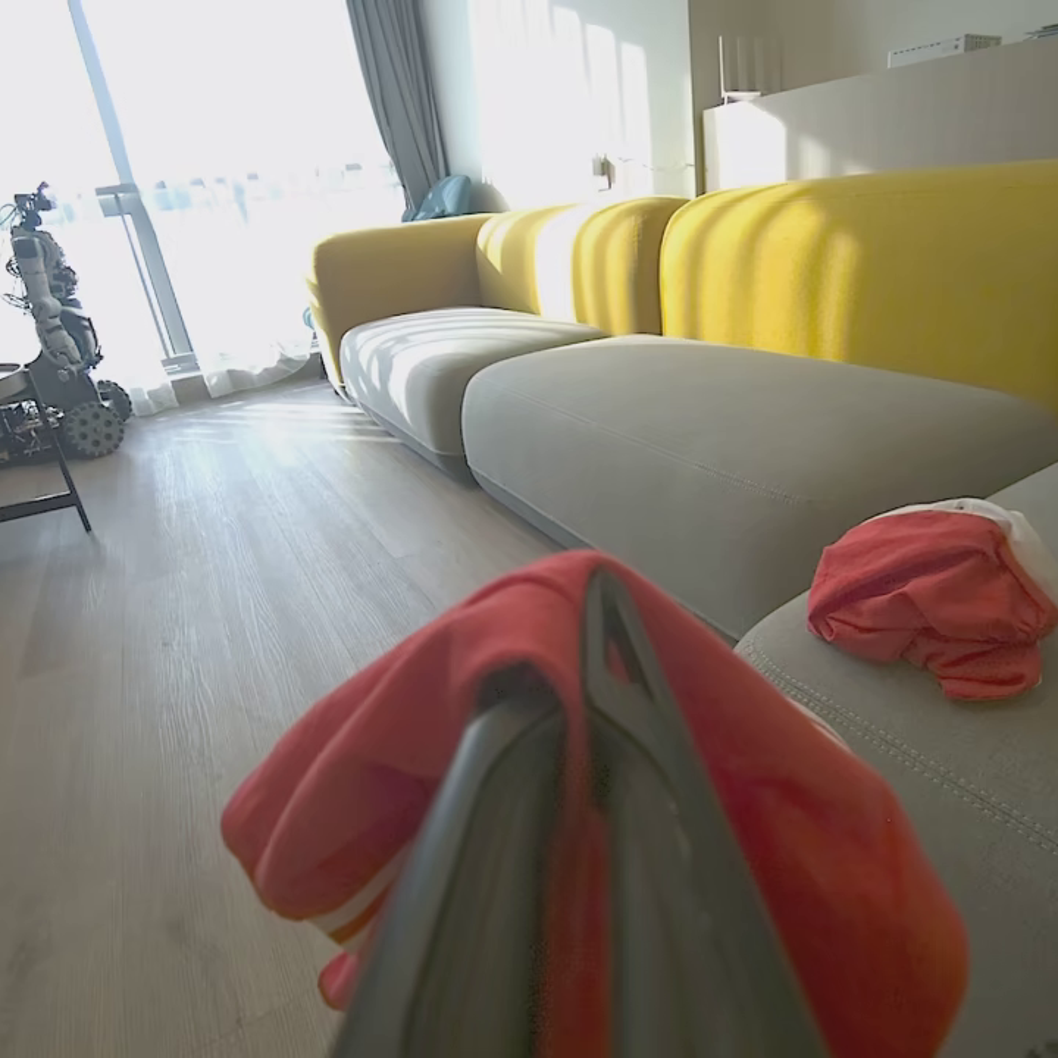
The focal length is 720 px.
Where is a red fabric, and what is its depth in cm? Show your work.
Position in the image: (929, 597)
Edge pixels: (911, 662), (975, 515)
Size in the image = √((975 − 911)² + (662 − 515)²) = 160 px
True size ≈ 11.4 cm
Distance from the camera = focal length × true size / size in the image = 720 × 11.4 / 160 = 51.3 cm
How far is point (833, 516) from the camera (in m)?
0.862
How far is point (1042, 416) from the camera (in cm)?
106.5
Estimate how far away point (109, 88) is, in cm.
301.1
